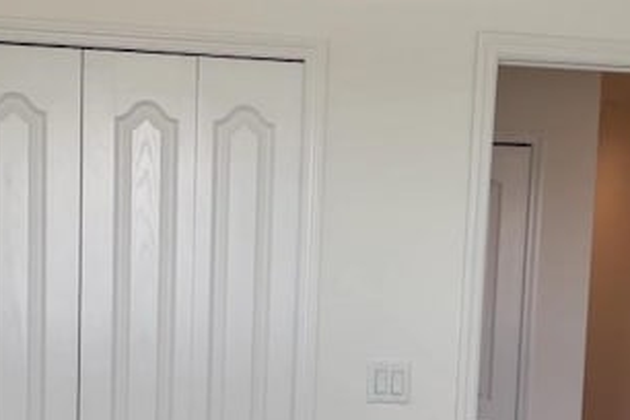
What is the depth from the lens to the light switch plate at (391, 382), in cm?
267.6
